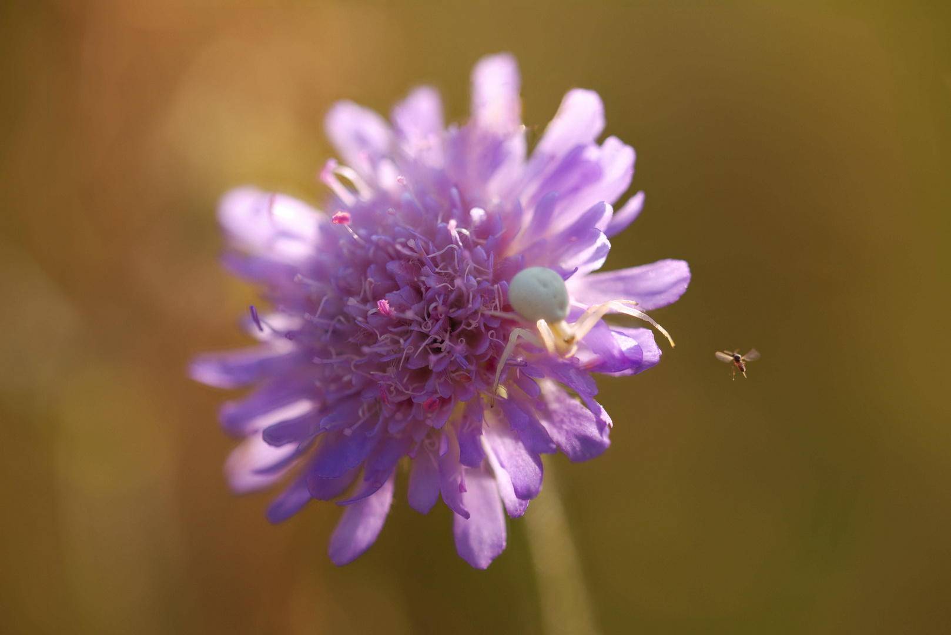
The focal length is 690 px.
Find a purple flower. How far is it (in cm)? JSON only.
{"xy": [434, 313], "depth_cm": 4.6}
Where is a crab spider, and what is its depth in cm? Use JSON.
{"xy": [552, 314], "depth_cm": 4.2}
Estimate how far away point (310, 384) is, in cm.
5.3
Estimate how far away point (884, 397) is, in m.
0.07
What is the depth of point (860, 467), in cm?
6.8
